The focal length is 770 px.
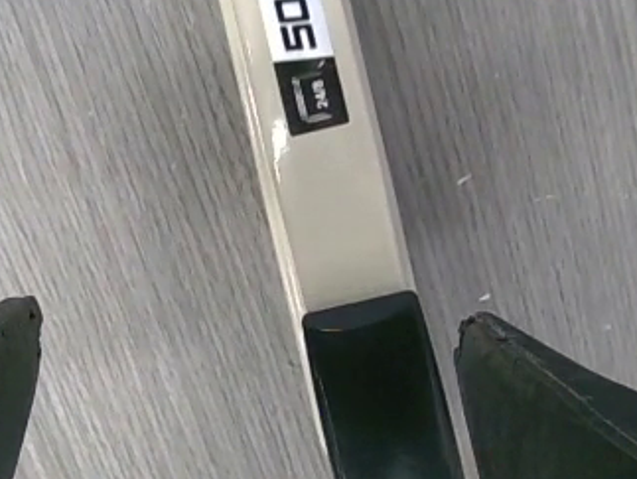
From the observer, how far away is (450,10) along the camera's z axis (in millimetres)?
201

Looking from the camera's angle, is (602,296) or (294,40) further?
(602,296)

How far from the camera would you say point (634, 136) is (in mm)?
212

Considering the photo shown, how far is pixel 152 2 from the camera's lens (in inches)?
7.77

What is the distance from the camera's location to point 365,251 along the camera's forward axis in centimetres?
16.5

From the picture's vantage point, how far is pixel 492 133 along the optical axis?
0.210 m

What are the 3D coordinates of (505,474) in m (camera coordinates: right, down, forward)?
(0.029, 0.036, 0.121)

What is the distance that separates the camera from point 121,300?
0.219 meters

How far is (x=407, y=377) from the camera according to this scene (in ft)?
0.534

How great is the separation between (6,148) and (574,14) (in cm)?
15.5

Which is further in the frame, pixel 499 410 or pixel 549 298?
pixel 549 298

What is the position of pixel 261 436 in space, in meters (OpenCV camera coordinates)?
(-0.017, 0.059, 0.232)

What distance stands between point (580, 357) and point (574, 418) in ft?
0.459

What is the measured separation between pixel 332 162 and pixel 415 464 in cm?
6.5

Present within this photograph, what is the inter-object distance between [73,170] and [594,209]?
0.143 meters

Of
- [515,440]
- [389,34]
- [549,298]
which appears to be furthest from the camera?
[549,298]

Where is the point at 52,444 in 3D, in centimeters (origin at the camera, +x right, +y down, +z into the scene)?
(-8.1, 6.2, 23.0)

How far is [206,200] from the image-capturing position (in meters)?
0.212

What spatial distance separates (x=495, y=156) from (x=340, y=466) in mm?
95

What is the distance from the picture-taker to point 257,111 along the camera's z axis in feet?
0.531

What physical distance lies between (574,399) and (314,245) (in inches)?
3.02

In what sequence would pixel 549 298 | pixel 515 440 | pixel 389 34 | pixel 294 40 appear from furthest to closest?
pixel 549 298
pixel 389 34
pixel 294 40
pixel 515 440
